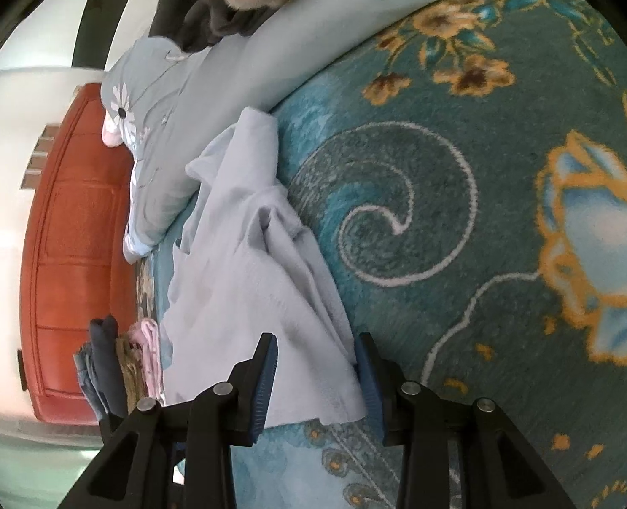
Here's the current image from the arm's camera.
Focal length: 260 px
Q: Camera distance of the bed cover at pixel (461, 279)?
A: 9.5 centimetres.
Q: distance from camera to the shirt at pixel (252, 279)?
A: Close to 16.6 centimetres.
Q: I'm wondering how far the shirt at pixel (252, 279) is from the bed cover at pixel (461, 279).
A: Around 12.4 centimetres, point to point.
